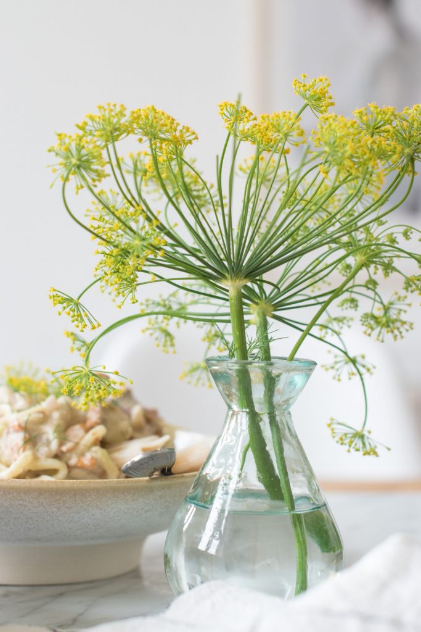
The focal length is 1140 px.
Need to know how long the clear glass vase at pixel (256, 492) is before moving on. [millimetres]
It comes to about 120 mm.

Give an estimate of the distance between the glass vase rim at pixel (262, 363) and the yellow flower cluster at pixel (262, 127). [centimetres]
12.4 cm or so.

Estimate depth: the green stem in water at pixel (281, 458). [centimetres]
Close to 60.9 cm.

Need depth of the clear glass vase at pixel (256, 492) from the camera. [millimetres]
About 606 mm.

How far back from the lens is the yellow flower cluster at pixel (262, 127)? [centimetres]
60.0 cm or so.

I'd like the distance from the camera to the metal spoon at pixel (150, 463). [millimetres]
Looks like 685 mm.

